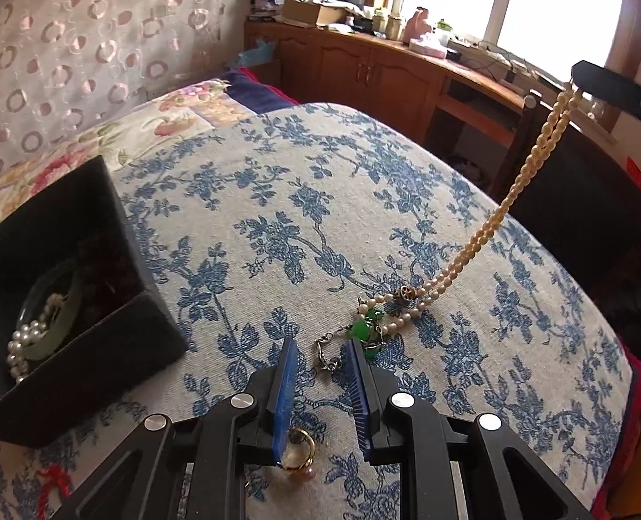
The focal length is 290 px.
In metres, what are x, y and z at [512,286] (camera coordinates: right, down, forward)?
(0.144, 0.018, 0.181)

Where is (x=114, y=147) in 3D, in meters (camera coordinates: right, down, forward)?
(-0.704, -0.396, 0.746)

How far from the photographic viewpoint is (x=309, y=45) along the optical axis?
1.281 m

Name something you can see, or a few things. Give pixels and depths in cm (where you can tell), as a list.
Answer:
- gold ring (297, 454)
- black jewelry box (89, 331): 7.4 cm
- dark chair (594, 218)
- cream bead necklace (517, 186)
- white pearl strand (26, 338)
- wooden sideboard (398, 69): 103.8 cm

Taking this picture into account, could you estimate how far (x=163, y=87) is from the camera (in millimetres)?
1460

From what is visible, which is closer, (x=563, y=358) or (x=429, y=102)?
(x=563, y=358)

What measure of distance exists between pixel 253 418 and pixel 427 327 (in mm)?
116

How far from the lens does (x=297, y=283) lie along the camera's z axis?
0.536 ft

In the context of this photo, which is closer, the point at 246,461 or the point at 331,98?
the point at 246,461

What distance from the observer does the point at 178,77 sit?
4.842 feet

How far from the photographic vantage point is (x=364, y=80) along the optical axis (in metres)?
1.197

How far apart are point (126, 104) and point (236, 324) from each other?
6.684 feet

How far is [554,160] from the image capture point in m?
0.452

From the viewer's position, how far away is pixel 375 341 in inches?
5.63

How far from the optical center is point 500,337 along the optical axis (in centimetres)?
15.4

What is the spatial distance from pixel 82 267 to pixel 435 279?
0.217 meters

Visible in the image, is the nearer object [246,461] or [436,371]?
[246,461]

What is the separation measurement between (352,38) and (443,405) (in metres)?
1.511
